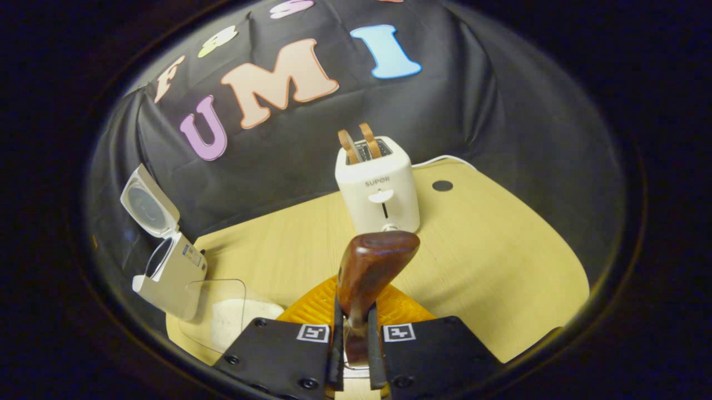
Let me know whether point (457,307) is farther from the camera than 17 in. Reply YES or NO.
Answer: NO
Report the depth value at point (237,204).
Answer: 27.7 in
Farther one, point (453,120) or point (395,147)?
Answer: point (453,120)
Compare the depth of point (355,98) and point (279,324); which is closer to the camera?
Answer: point (279,324)
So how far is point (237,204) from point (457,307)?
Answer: 34.5 in
